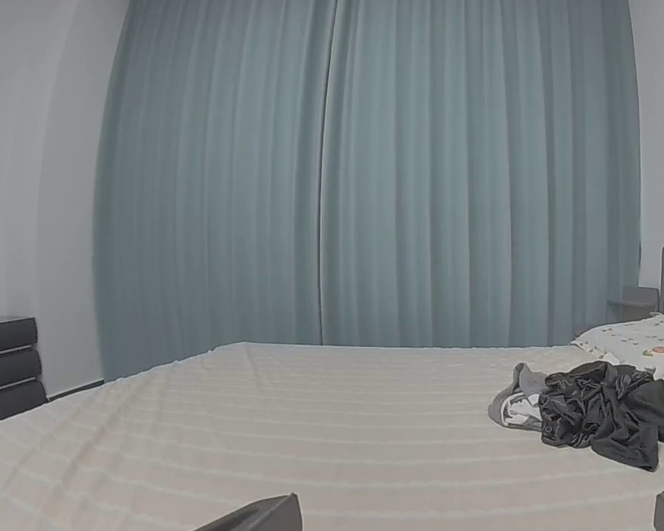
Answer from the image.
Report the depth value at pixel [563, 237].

~1.72 meters.

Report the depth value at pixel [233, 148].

~2.29 meters.

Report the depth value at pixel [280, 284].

~2.17 meters.

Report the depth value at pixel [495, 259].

~1.82 meters.

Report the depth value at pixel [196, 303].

~2.35 meters.

